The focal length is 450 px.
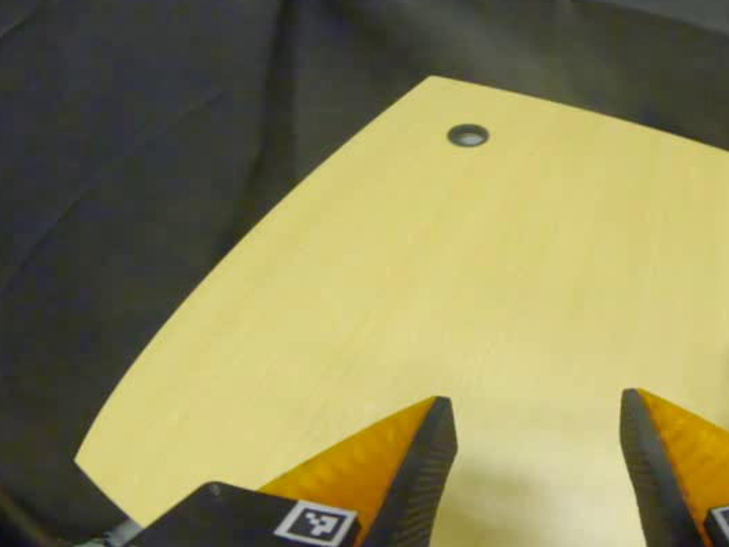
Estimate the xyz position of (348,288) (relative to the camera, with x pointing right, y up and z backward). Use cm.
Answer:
(-1.9, -2.0, -50.7)

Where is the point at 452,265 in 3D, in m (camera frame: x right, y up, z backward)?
(0.103, 0.011, -0.499)

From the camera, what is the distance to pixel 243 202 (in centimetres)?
137.8

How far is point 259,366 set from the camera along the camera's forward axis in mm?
463

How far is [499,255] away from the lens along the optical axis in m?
0.493

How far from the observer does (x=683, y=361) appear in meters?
0.353

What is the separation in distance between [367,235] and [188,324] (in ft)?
0.884

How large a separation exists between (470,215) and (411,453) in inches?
18.38

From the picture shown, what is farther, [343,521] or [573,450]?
[573,450]

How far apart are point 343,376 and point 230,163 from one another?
3.307 ft

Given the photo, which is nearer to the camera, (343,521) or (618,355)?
(343,521)

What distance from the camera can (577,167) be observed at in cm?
56.5

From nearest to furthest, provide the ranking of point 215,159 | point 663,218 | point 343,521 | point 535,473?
point 343,521 → point 535,473 → point 663,218 → point 215,159

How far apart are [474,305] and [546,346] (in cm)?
9.2

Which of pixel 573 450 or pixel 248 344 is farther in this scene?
pixel 248 344

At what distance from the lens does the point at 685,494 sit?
2.74 inches

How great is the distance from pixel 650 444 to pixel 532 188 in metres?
0.521

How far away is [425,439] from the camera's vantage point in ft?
0.404

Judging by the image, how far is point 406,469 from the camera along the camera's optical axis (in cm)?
10.8

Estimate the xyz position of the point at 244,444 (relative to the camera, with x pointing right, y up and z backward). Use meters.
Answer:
(-0.139, -0.195, -0.407)

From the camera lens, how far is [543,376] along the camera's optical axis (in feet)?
1.279

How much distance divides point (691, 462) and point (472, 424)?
1.038 ft

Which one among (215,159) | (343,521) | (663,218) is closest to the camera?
(343,521)
